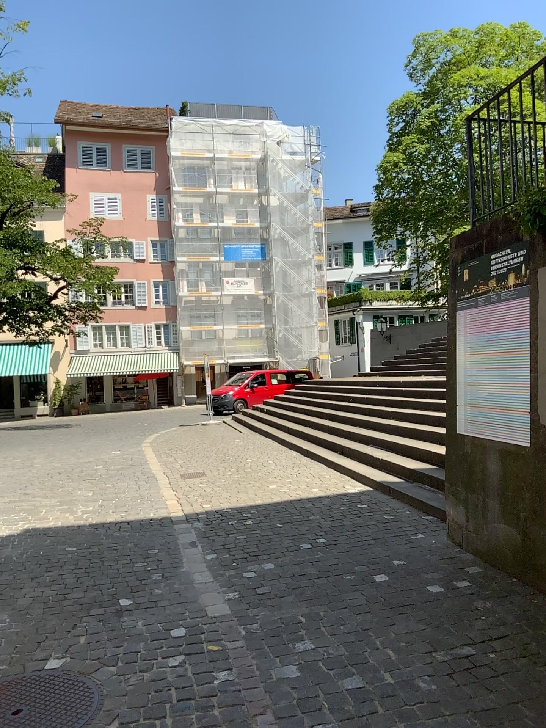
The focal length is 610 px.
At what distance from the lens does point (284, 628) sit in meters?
3.34

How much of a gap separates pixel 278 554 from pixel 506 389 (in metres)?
2.07

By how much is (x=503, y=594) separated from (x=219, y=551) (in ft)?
7.08

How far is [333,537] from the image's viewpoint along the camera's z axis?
4.97 meters

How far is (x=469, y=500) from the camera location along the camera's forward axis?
14.6 ft

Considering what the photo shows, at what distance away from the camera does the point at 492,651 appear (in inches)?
116

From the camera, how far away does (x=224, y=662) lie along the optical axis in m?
2.99

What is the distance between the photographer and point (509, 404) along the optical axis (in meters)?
3.98

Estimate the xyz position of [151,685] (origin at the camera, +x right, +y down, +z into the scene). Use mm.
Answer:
(-568, 1490, 2795)

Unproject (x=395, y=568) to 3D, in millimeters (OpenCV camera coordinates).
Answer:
(829, 1415, 4152)

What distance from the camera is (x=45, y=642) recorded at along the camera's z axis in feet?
10.8

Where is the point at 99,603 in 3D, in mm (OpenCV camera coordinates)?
(-1108, 1530, 3852)

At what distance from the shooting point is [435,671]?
2787mm

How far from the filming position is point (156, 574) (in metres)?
4.33
